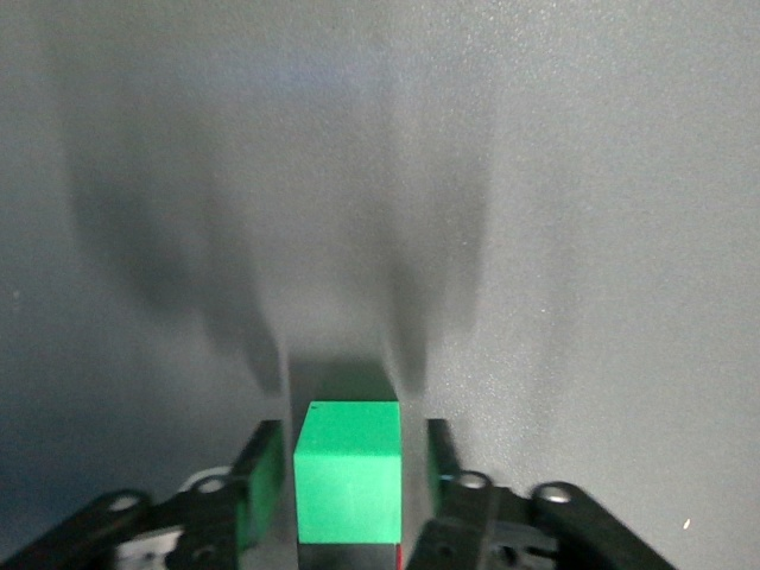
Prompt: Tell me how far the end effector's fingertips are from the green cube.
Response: 2.9cm

